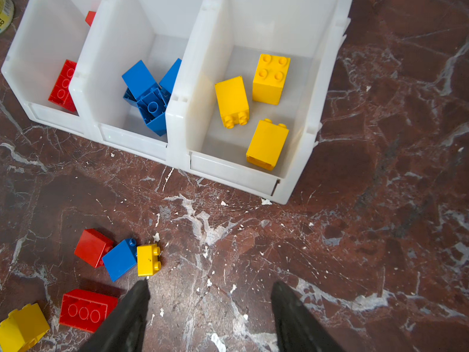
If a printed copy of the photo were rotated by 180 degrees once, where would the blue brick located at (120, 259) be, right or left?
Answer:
right
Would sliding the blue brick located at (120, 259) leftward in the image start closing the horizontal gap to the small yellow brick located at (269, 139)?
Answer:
no
